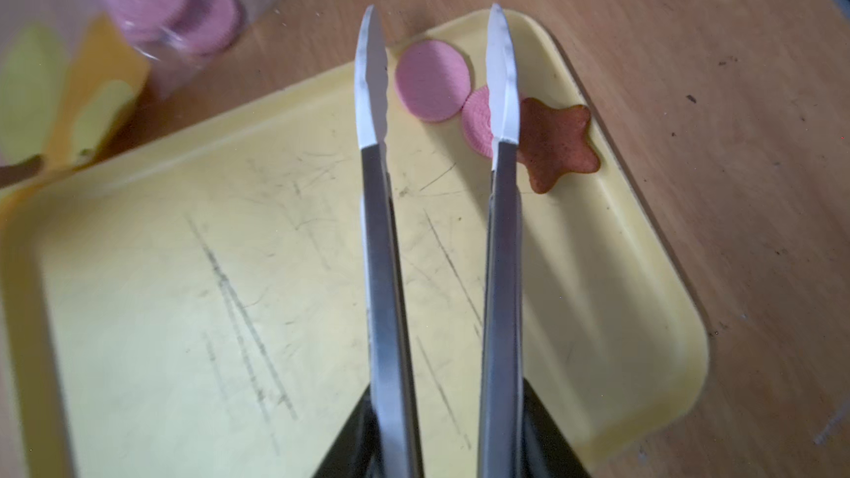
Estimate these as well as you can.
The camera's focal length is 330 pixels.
- gripper-frame in-plane gripper move to the round pink cookie near 431,74 (cm; positive means right and up): (-0.6, +6.6)
- axial distance tip to the brown star cookie near 556,153 (cm): 10.6
- the yellow tray near 179,265 left-right relation to gripper: left
